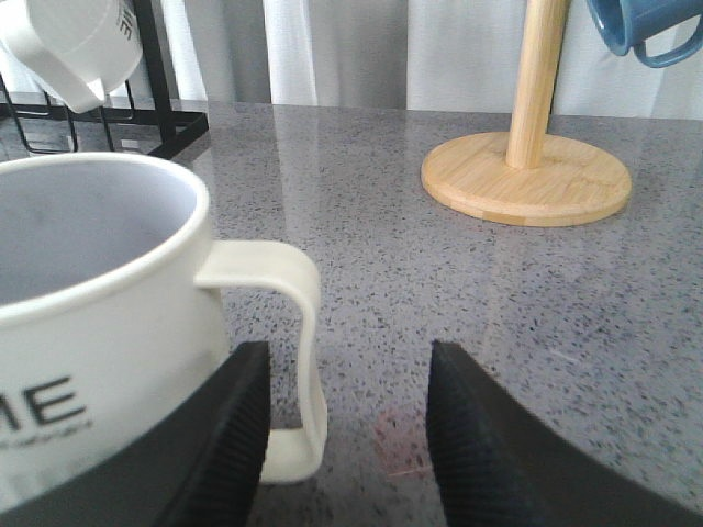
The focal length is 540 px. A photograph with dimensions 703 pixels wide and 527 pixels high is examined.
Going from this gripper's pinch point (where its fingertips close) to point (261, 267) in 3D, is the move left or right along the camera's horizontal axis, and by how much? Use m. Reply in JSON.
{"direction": "left", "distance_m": 0.022}

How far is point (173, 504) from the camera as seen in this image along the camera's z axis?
2.35 inches

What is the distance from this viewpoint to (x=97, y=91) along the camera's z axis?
1.121 ft

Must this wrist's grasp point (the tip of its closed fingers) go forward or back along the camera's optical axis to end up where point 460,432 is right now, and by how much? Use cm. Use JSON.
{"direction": "back", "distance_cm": 2.5}

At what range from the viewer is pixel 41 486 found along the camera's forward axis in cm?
11.6

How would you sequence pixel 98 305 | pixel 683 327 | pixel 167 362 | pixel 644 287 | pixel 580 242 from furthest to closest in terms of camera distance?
pixel 580 242
pixel 644 287
pixel 683 327
pixel 167 362
pixel 98 305

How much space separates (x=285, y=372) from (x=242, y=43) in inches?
16.29

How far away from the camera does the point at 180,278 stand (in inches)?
4.73

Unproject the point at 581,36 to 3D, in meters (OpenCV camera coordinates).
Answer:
(0.189, -0.180, 0.454)

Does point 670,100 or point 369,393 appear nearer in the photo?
point 369,393

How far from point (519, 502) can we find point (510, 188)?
272mm

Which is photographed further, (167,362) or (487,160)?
(487,160)

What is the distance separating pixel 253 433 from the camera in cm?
9.8

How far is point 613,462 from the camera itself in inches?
6.73

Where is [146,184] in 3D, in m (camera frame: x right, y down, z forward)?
(-0.058, -0.019, 0.149)

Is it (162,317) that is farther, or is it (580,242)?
(580,242)

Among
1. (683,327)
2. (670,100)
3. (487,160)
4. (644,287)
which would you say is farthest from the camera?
(670,100)

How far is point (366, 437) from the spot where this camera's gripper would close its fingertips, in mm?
71

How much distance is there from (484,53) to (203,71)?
26.8 centimetres

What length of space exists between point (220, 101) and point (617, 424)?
1.483 feet

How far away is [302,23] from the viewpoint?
1.564 ft

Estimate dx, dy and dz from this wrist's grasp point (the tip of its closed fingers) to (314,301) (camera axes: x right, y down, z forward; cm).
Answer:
(-1.0, -2.1, 0.6)

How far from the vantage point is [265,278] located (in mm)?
122

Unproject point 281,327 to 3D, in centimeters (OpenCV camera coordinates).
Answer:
(-3.2, 3.2, 23.1)

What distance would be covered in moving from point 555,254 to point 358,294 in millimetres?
105

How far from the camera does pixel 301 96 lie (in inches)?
19.98

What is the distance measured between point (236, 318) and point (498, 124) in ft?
0.994
